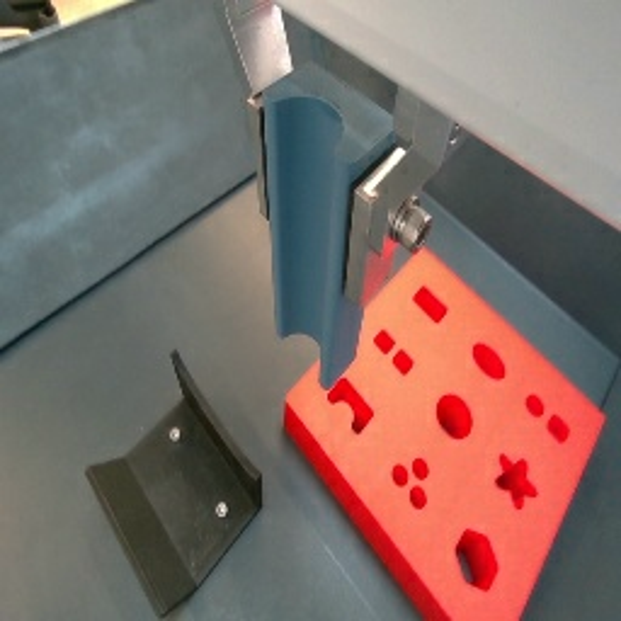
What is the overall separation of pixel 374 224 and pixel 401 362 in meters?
0.305

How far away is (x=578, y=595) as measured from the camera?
1.047 feet

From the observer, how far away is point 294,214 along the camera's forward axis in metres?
0.147

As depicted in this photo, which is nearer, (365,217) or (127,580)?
(365,217)

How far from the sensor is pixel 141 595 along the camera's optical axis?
0.324 metres

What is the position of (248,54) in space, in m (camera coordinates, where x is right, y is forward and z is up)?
(-0.019, 0.128, 0.065)

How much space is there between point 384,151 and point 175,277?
1.334ft

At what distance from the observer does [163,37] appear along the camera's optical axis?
1.620 ft

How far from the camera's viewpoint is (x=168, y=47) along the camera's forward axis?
49.7 cm

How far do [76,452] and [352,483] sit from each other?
10.71 inches

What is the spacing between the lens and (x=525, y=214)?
49.0 cm

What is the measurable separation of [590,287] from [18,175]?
683 millimetres

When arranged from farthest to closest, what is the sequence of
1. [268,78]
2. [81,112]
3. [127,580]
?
[81,112] > [127,580] > [268,78]

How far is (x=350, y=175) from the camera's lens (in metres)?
0.110

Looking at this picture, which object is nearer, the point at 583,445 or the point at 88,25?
the point at 583,445

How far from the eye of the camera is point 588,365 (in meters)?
0.463

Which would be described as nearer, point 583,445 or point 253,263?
point 583,445

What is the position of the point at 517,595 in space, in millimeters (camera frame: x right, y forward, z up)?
(172, 300, -172)

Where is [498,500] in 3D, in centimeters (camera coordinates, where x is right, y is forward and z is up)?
(17.3, 33.2, -12.7)

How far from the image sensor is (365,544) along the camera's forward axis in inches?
13.98

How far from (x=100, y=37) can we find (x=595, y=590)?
0.668 meters

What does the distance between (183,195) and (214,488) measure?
296 mm

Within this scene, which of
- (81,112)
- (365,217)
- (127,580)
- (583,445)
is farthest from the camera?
(81,112)
